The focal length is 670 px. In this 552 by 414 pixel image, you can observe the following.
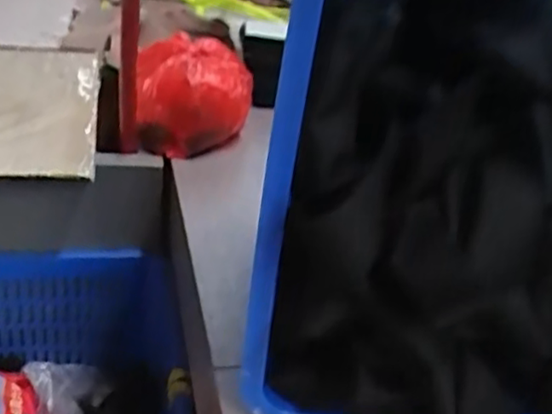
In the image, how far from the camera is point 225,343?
23.61 inches

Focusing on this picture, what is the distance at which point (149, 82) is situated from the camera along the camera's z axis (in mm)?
896

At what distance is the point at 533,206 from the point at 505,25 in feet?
0.548

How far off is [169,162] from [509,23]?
0.490 meters

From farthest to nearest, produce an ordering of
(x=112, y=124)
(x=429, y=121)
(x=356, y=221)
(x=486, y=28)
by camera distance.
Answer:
1. (x=112, y=124)
2. (x=486, y=28)
3. (x=429, y=121)
4. (x=356, y=221)

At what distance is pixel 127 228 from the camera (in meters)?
0.894

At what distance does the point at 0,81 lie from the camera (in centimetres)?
104.2

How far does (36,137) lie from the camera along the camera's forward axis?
2.809 ft

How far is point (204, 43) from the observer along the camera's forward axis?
989mm

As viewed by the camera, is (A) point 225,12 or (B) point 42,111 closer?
(B) point 42,111

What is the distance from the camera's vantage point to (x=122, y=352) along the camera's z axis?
991 mm

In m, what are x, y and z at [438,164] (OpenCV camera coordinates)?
(0.096, -0.025, 0.399)

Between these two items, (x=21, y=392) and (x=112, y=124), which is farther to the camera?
(x=112, y=124)

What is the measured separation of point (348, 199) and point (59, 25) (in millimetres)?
1055

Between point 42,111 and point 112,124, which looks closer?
point 42,111

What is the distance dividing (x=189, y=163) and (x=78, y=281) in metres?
0.232

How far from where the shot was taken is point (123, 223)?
34.95 inches

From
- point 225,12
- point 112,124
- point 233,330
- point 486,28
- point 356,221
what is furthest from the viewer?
point 225,12

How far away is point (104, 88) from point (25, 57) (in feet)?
0.429

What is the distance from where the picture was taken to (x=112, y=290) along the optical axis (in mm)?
953

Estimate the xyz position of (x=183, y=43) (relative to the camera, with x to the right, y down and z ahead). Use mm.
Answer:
(-133, -234, 961)

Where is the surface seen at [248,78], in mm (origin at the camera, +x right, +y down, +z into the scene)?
(-42, -194, 1017)

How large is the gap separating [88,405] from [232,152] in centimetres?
43.2
